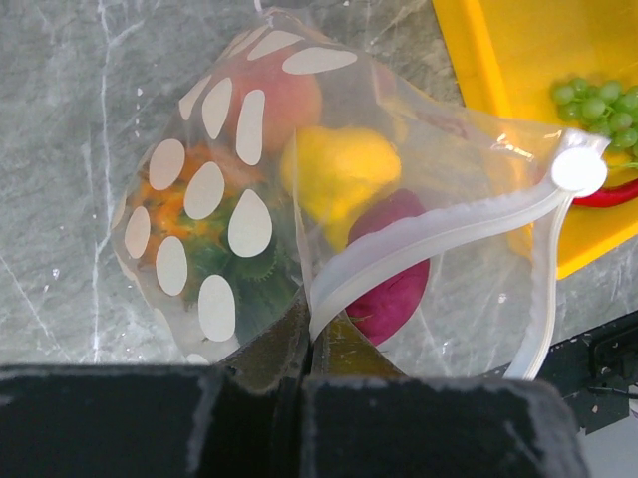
[request] With the gripper at the image centre, which of its sides is less likely to bump the red chili near (610,196), right or left?
[reply] left
[request] Which way should the camera pan to push the yellow tray near (524,44) out of the frame as quickly as possible: right or left?
[reply] left
[request] Which half of the photo would a careless crop have to discard to lose the part of the yellow tray near (524,44), right or left?
[reply] right
[request] Is the red chili near (610,196) in the direction the gripper goes when it moves right in the camera image?
[reply] yes
